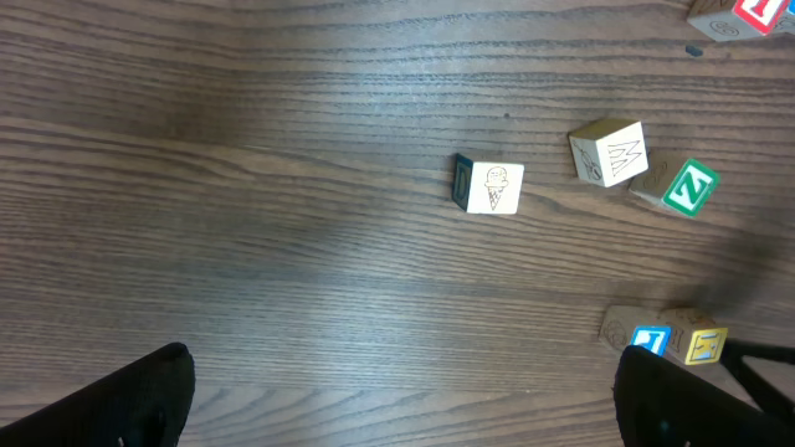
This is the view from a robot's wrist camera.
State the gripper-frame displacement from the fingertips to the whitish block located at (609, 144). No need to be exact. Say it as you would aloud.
Twelve centimetres right, one centimetre up and sixteen centimetres forward
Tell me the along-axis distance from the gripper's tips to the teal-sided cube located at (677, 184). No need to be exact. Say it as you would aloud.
Sixteen centimetres
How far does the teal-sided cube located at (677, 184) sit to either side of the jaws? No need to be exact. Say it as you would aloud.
Seventeen centimetres right
